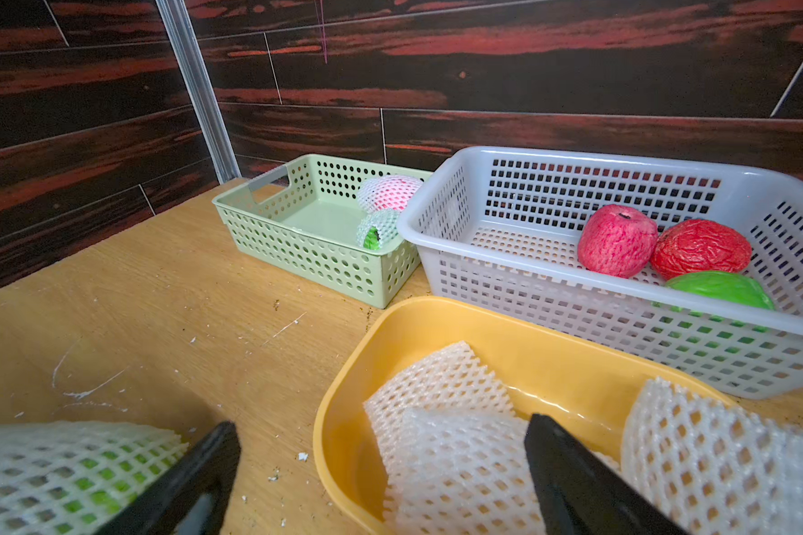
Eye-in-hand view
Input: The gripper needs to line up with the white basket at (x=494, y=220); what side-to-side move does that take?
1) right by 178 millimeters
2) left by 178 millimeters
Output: 1) right by 178 millimeters
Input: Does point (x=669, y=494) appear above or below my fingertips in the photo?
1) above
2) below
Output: 2) below
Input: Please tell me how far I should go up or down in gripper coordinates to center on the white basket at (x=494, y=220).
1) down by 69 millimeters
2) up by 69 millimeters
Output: 1) down by 69 millimeters
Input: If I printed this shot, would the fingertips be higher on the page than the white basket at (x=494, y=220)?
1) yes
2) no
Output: 2) no
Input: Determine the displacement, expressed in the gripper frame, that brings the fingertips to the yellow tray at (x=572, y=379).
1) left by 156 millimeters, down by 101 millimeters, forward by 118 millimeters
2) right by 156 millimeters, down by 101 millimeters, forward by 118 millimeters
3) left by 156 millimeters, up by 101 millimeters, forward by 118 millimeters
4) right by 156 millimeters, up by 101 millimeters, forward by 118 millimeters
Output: 2) right by 156 millimeters, down by 101 millimeters, forward by 118 millimeters
